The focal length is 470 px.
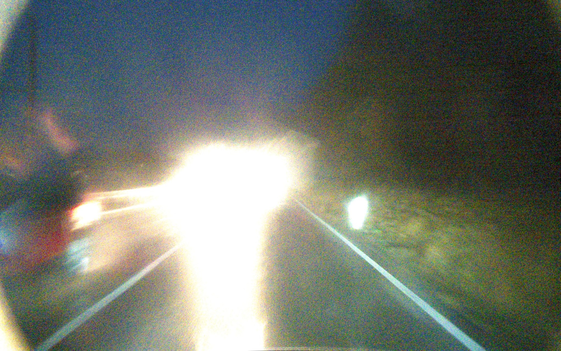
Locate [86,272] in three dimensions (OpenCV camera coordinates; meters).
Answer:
(-2.96, 1.42, 7.04)

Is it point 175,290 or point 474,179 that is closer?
point 175,290

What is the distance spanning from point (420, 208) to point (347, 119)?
18290 millimetres

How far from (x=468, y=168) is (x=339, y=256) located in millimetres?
9677

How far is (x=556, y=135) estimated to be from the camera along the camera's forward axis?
14.7 meters

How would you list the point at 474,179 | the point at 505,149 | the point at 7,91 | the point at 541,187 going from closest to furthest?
1. the point at 541,187
2. the point at 474,179
3. the point at 505,149
4. the point at 7,91

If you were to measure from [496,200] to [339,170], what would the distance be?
34.5m

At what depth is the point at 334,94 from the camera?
3363 centimetres

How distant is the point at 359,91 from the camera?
3092cm

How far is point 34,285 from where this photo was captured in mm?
5432

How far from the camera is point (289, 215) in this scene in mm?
18394

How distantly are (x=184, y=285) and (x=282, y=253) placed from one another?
119 inches

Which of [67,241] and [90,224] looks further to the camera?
[90,224]

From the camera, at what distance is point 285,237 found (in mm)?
11539

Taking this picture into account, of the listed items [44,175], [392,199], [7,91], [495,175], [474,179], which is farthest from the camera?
[7,91]

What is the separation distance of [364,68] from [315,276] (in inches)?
788

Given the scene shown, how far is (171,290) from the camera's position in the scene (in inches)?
254

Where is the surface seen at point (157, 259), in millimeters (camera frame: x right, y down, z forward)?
(-2280, 1470, 8450)

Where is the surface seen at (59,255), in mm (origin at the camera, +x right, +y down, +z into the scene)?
(-2885, 1013, 6033)

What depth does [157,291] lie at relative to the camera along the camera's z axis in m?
6.19

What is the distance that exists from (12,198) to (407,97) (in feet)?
60.6

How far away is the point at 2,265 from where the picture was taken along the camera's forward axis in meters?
4.72

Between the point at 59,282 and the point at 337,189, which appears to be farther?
the point at 337,189
